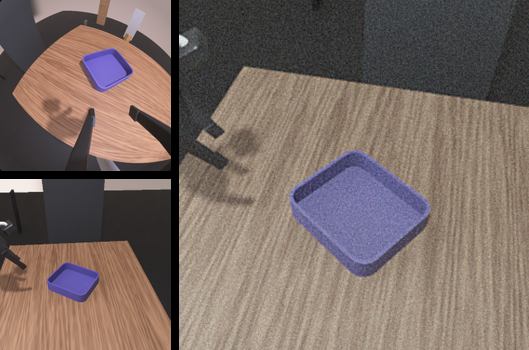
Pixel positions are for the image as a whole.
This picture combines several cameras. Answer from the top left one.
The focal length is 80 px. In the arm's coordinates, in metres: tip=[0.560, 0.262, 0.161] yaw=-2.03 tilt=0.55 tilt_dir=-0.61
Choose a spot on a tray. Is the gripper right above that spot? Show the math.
Tray: pixel (106, 68)
Where the gripper would land: (96, 113)
Error right in the image ≈ 0.057 m
Error up in the image ≈ 0.190 m
Image right, in the arm's axes = (cos(yaw), sin(yaw)) = (cos(-2.03), sin(-2.03)) = (-0.443, -0.896)
Image up, in the arm's axes = (-sin(yaw), cos(yaw)) = (0.896, -0.443)
Move = error right × image right + error up × image up = 0.057 × (-0.443, -0.896) + 0.190 × (0.896, -0.443) = (0.145, -0.135) m
Target = tip + move = (0.560, 0.262) + (0.145, -0.135) = (0.705, 0.127) m
Distance to move = √(0.145² + (-0.135)²) = 0.198 m
Lined up (within 0.02 m)? 0.198 ≥ 0.02, so no
